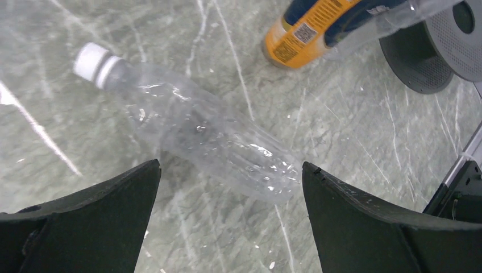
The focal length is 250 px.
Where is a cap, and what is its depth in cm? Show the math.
Location: (96, 61)
Endpoints: (78, 53), (109, 72)
Size in pixels = sqrt((109 - 78)^2 + (72 - 53)^2) = 36 px
Physical size: about 2.9 cm
Depth = focal length * physical size / size in pixels = 250 * 2.9 / 36 = 20.1 cm
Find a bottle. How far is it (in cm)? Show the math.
Location: (185, 121)
Endpoints: (171, 152), (204, 90)
Size in pixels = sqrt((204 - 171)^2 + (152 - 90)^2) = 70 px
Physical size: about 7.5 cm
Depth = focal length * physical size / size in pixels = 250 * 7.5 / 70 = 26.8 cm
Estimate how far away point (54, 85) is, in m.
0.21
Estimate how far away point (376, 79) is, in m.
0.37
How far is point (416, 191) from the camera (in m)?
0.37
